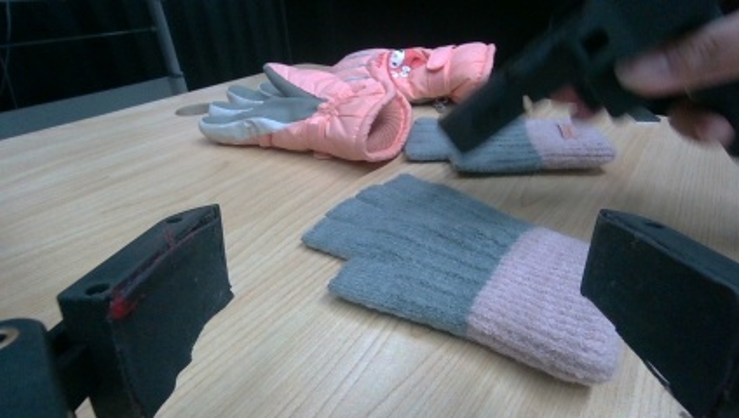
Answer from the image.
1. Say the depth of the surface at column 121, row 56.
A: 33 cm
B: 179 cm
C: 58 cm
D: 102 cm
D
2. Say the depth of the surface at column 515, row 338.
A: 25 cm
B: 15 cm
B
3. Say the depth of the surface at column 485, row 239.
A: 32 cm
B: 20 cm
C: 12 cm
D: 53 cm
B
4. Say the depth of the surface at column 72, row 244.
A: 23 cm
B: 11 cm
A
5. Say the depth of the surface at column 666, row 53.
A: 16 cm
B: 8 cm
A
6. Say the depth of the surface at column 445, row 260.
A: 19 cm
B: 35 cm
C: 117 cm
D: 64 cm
A
